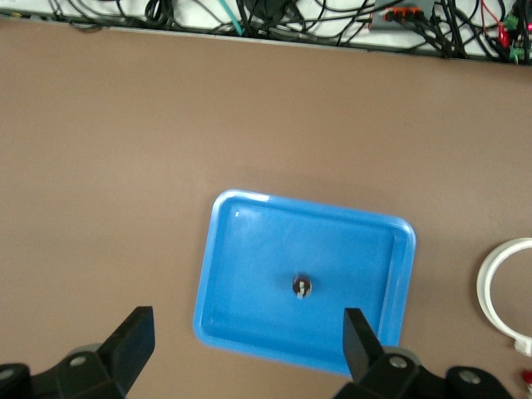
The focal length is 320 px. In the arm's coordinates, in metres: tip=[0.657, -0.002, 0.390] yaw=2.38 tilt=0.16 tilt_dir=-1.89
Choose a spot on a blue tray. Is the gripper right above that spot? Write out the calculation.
Blue tray: at (267, 240)
Where the gripper would land: (279, 251)
Offset right in the image ≈ -0.020 m
Offset up in the image ≈ 0.018 m
Image right, in the arm's axes = (cos(yaw), sin(yaw)) = (cos(2.38), sin(2.38)) = (-0.724, 0.690)
Image up, in the arm's axes = (-sin(yaw), cos(yaw)) = (-0.690, -0.724)
Move = offset right × image right + offset up × image up = -0.020 × (-0.724, 0.690) + 0.018 × (-0.690, -0.724) = (0.002, -0.027) m
Target = tip + move = (0.657, -0.002) + (0.002, -0.027) = (0.659, -0.029) m
Length of the move = √(0.002² + (-0.027)²) = 0.027 m
Lined up (within 0.02 m)? 0.027 ≥ 0.02, so no
